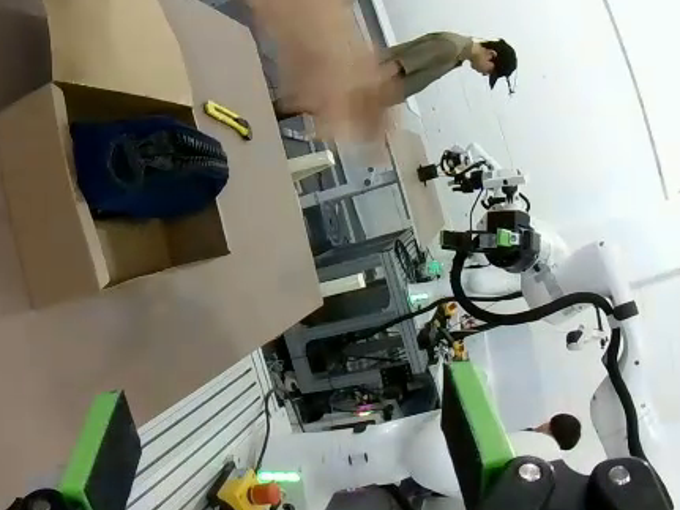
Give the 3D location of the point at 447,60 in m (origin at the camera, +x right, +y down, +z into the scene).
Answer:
(0.544, -0.948, 2.678)

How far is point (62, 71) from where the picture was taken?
425mm

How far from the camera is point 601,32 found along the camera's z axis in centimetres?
363.9

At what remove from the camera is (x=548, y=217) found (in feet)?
13.19

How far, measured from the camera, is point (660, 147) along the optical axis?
143.81 inches

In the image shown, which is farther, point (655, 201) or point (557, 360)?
point (655, 201)

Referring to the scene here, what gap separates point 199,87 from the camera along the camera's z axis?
84.3 centimetres

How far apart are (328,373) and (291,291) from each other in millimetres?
1969

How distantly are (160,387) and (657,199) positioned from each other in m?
4.04

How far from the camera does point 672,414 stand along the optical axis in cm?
383.0

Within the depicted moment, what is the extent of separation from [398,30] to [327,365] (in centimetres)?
256.0

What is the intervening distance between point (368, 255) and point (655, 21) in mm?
2829

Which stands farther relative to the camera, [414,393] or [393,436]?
[414,393]

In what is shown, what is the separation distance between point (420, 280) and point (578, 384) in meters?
1.41

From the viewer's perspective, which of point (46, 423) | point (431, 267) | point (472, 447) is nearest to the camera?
point (472, 447)

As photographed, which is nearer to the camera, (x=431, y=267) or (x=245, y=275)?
(x=245, y=275)

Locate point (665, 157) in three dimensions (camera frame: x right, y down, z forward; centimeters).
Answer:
(237.9, -67.1, 365.2)

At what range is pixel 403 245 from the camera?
282.7cm

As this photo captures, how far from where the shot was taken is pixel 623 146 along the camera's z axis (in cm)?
374.3

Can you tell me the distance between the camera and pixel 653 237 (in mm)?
3740

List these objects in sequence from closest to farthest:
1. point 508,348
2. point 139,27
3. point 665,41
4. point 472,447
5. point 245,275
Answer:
point 472,447
point 139,27
point 245,275
point 508,348
point 665,41

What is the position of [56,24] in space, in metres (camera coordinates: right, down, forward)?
(-0.245, -0.201, 0.426)

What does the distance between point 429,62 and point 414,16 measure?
5.186 ft
